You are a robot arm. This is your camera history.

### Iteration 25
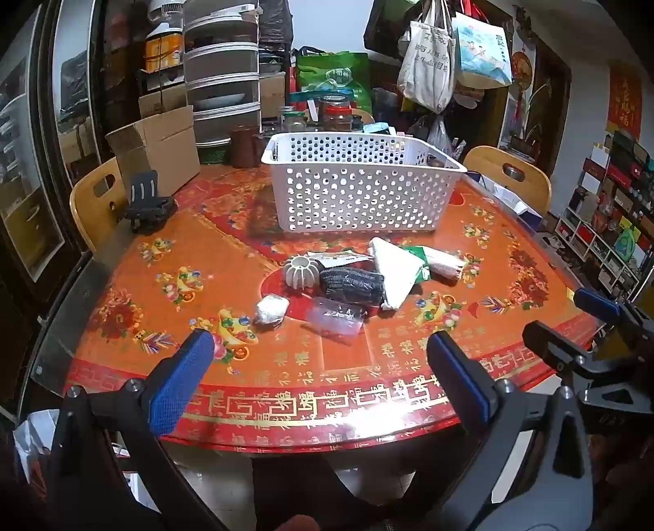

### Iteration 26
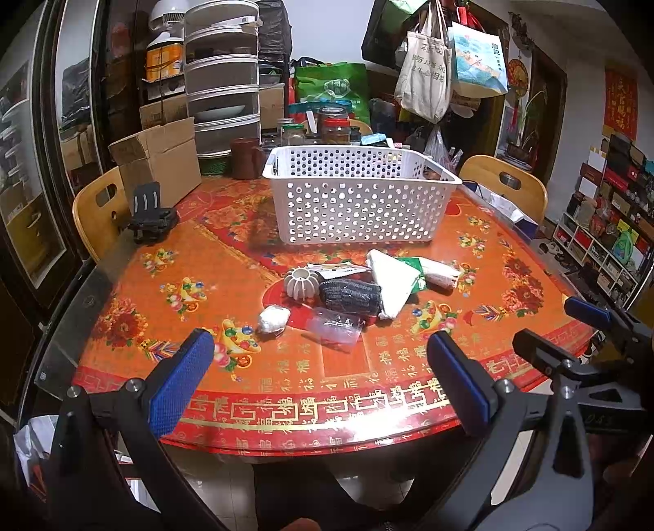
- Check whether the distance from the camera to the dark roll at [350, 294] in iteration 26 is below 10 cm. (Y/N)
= N
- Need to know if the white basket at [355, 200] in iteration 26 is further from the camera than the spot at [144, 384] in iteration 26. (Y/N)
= Y
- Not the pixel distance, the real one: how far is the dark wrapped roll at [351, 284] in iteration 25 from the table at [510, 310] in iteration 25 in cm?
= 23.8
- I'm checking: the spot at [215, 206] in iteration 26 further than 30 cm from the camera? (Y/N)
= Y
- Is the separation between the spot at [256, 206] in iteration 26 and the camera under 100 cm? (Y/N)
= Y
